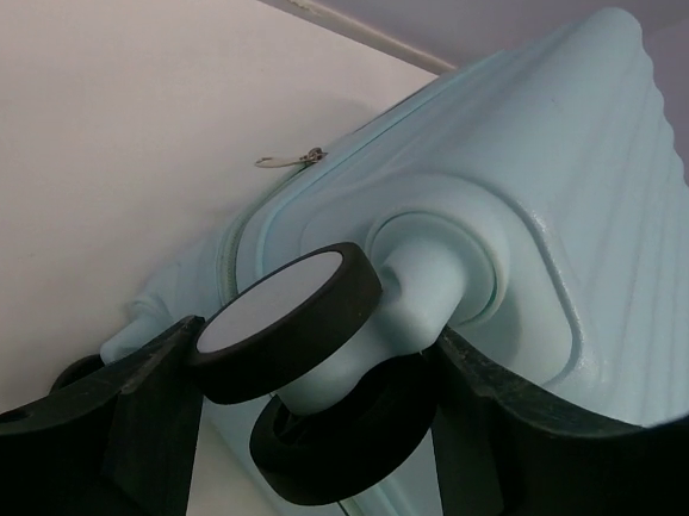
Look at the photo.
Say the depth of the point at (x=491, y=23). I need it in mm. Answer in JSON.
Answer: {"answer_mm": 636}
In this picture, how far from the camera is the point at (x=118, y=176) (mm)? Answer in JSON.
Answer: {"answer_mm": 294}
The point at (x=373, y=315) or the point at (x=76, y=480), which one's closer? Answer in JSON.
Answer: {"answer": "point at (x=76, y=480)"}
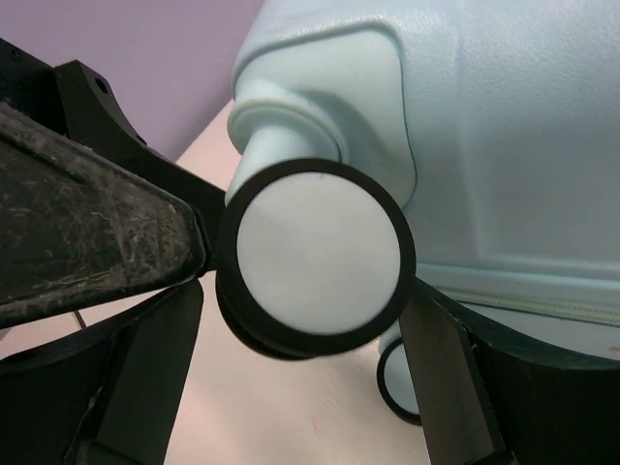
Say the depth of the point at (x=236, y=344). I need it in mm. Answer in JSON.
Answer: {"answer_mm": 370}
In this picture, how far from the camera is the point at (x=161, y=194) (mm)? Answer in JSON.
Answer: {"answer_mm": 63}
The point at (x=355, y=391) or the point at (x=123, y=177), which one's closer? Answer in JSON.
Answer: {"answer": "point at (x=123, y=177)"}
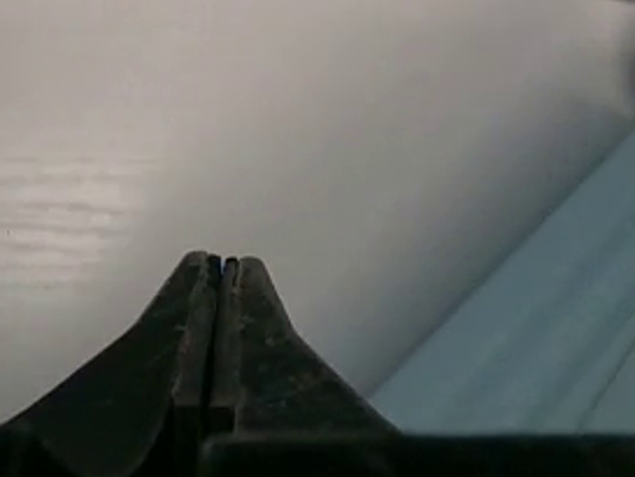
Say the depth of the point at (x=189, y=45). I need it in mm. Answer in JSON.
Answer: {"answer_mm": 280}
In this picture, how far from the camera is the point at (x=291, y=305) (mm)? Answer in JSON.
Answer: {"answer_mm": 308}
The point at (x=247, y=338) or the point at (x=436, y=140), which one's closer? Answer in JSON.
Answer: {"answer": "point at (x=247, y=338)"}
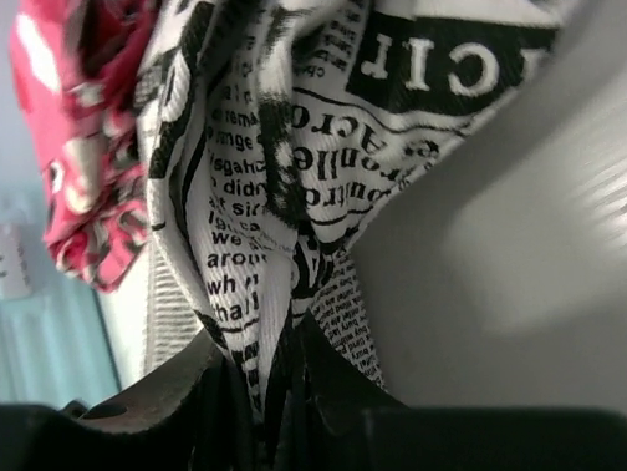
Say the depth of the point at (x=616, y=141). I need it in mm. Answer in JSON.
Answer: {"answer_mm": 104}
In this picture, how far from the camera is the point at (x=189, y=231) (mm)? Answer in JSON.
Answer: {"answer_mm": 102}
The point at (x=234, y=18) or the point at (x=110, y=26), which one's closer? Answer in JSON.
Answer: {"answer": "point at (x=234, y=18)"}
